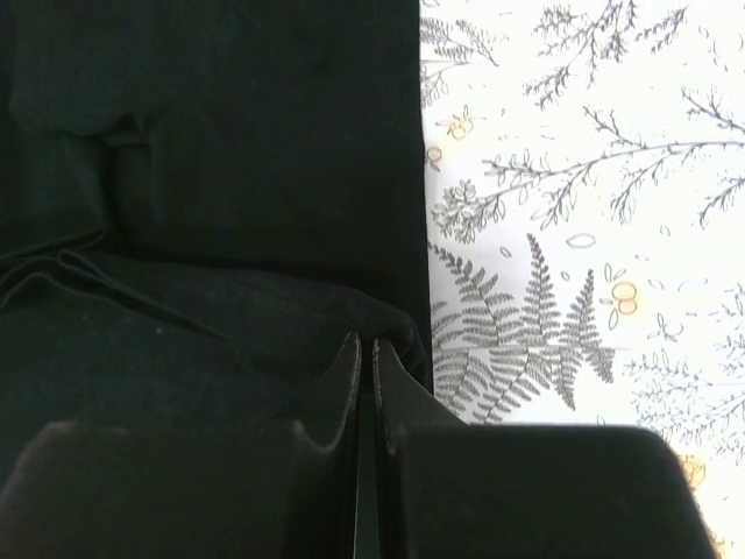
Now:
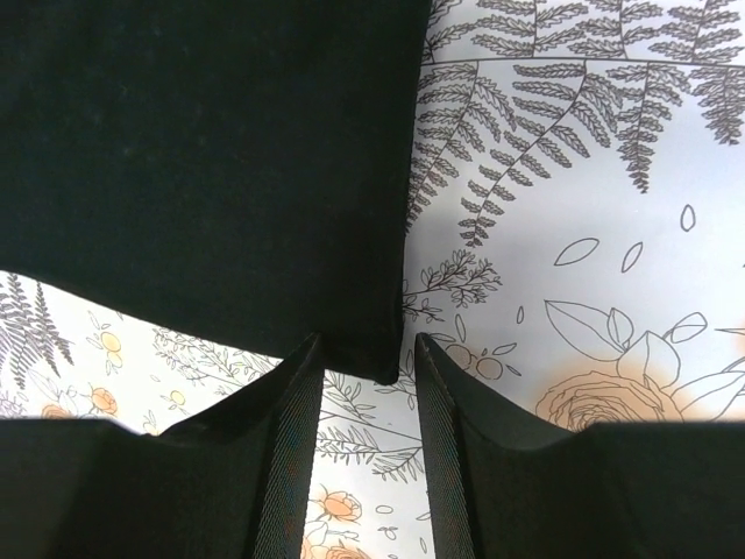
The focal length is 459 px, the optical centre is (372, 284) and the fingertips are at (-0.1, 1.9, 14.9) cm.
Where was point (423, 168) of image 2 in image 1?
[443, 406]
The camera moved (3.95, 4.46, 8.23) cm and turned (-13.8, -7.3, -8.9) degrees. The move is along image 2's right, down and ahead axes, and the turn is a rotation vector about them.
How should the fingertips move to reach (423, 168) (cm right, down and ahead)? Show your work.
Match in image 1: (443, 406)
Lens distortion: small
Corrected for the turn = (443, 406) rotated by (13.8, 7.3, 8.9) degrees = (489, 308)
Disparity in y = 308 - 168 = 140 px
Pixels from centre = 308 - 284 = 24 px
Depth = (focal length × move down - pixels from centre × move ahead) / disparity = (459 × 4.46 - 24 × 8.23) / 140 = (2047.14 - 197.52) / 140 = 1849.62 / 140 = 13.2 cm
Right of the camera = (x - centre x) × depth / focal length = (423 - 372) × 13.2 / 459 = 1.5 cm
Down from the camera = (y - centre y) × depth / focal length = (168 - 284) × 13.2 / 459 = -3.3 cm
From the fingertips = (right, down, depth) - fingertips = (1.5, -3.3, 13.2) - (-0.1, 1.9, 14.9) = (1.6, -5.2, -1.7) cm
Would closing now pinch that exact spot? no
